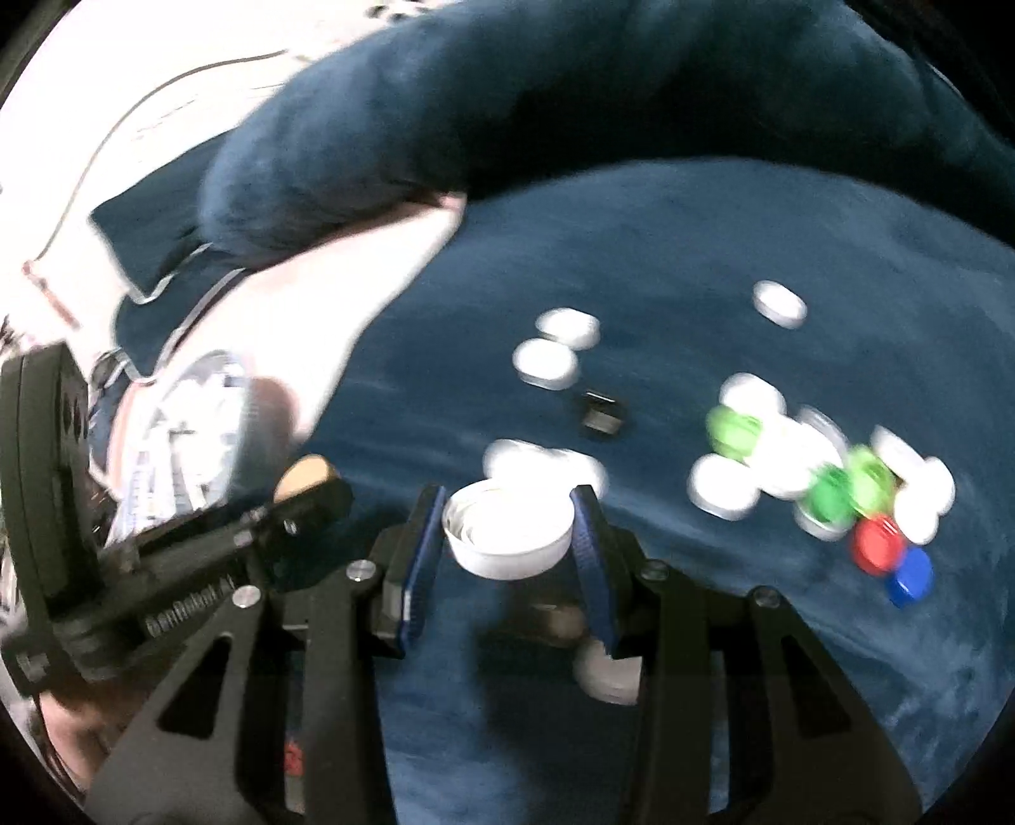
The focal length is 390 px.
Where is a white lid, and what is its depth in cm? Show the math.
Location: (506, 536)
Edges: (507, 581), (508, 480)
Size in pixels = sqrt((508 - 507)**2 + (581 - 480)**2) = 101 px
True size ~ 3.2 cm
Depth = focal length * true size / size in pixels = 390 * 3.2 / 101 = 12.4 cm
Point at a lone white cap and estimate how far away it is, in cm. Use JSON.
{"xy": [779, 304], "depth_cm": 23.0}
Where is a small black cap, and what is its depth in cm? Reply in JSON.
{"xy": [601, 414], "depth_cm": 22.1}
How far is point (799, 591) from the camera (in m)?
0.14
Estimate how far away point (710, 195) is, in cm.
34.2
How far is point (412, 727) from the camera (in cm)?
16.6
